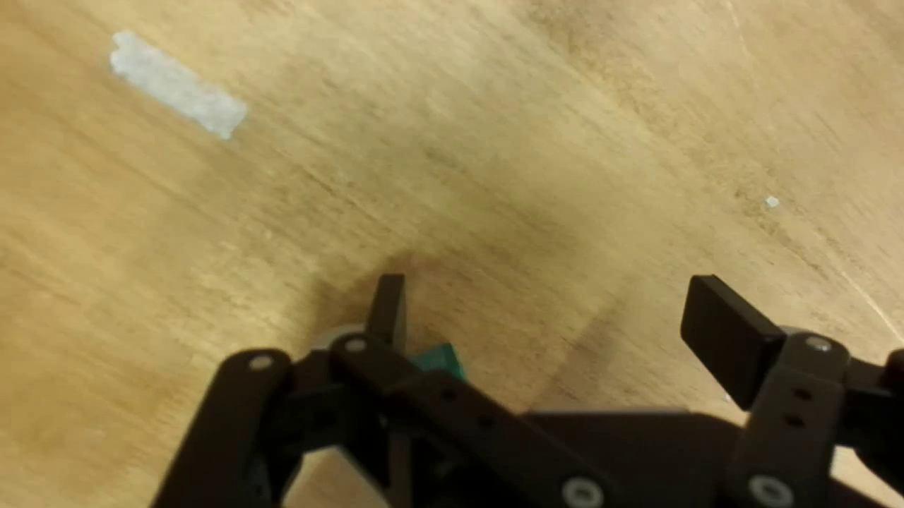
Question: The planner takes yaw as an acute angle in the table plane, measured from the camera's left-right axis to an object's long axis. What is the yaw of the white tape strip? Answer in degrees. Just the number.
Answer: 33

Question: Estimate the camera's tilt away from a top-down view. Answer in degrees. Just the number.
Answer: 13

